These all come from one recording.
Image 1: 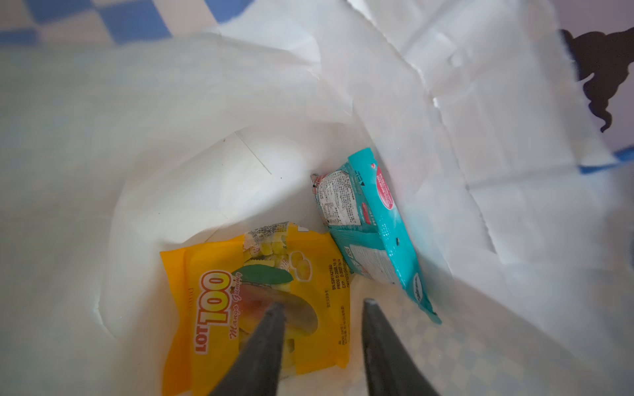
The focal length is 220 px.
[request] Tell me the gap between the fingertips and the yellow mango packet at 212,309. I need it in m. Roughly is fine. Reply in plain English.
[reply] Straight-line range from the fingertips to the yellow mango packet at 212,309: 0.17m.
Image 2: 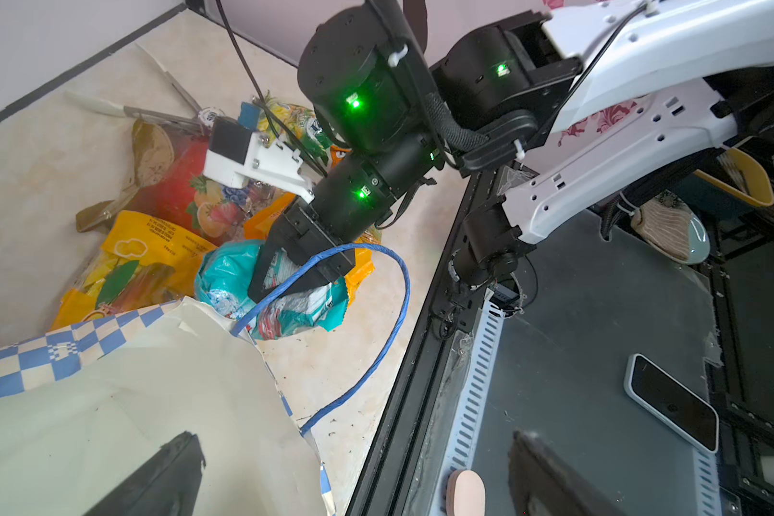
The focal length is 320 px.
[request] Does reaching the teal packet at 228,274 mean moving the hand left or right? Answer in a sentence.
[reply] To line up with the teal packet at 228,274, the gripper must shift left.
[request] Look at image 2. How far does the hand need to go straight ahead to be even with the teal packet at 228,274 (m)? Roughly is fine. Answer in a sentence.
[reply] The approach-axis offset between the TCP and the teal packet at 228,274 is 0.21m.
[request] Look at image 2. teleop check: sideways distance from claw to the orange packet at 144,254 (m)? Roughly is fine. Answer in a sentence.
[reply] Centering the tool tip on the orange packet at 144,254 calls for a sideways translation of 0.24m left.
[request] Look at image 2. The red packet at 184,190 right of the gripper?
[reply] no
